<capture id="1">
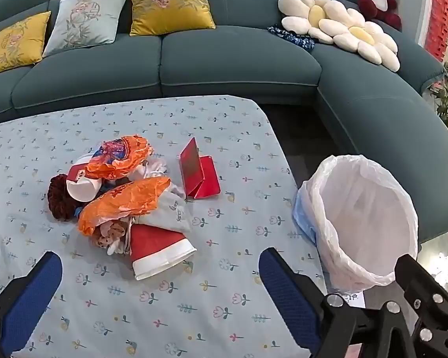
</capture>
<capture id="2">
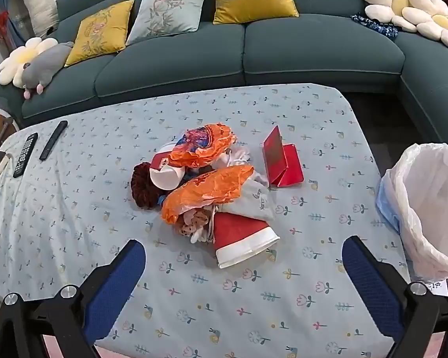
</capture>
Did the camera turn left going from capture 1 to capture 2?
Yes

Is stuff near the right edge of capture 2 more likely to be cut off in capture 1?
No

